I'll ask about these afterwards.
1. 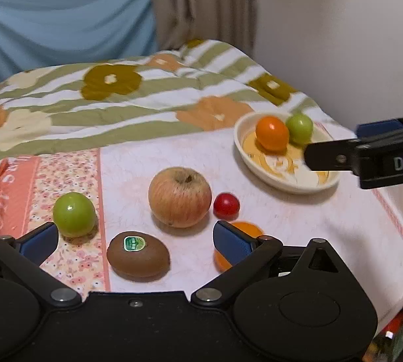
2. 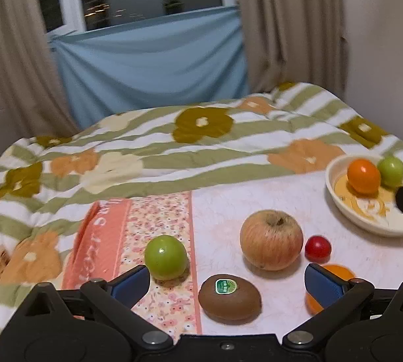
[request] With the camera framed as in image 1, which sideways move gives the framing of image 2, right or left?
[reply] left
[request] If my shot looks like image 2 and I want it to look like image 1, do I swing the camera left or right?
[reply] right
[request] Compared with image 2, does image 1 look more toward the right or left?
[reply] right
